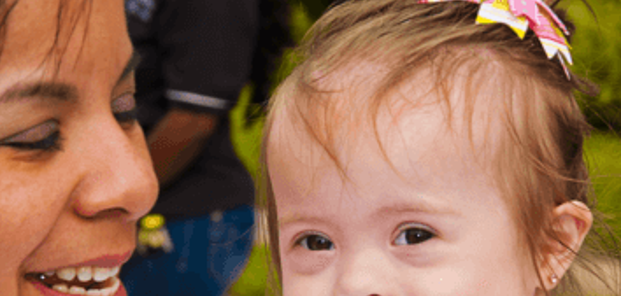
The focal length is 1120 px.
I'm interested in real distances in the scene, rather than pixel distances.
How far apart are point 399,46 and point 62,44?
651 millimetres

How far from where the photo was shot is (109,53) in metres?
1.35

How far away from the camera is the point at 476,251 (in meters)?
1.67

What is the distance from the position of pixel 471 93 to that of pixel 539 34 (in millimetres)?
238

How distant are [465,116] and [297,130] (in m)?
0.26

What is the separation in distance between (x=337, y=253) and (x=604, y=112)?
0.69 metres

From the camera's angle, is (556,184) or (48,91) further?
(556,184)

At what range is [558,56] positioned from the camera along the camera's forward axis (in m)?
1.92

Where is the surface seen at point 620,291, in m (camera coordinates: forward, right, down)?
(2.10, 0.57, 0.27)

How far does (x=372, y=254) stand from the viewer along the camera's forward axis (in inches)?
65.3

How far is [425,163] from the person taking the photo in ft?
5.42

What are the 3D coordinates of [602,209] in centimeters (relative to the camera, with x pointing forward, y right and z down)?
(214, 55, 12)

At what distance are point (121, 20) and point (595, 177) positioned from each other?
1.02 metres

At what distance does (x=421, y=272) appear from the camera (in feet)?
5.40

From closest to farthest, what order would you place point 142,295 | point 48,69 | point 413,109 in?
point 48,69 → point 413,109 → point 142,295

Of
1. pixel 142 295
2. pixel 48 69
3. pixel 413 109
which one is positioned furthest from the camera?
pixel 142 295

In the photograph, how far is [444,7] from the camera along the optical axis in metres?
1.93

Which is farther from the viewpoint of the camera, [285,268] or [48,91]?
[285,268]

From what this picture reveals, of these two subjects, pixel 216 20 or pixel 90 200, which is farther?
pixel 216 20

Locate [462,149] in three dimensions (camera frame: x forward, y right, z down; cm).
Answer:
(168, 22, 0)

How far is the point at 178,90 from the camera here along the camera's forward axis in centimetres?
355

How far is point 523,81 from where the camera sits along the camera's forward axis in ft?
5.96

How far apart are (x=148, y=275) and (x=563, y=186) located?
72.1 inches
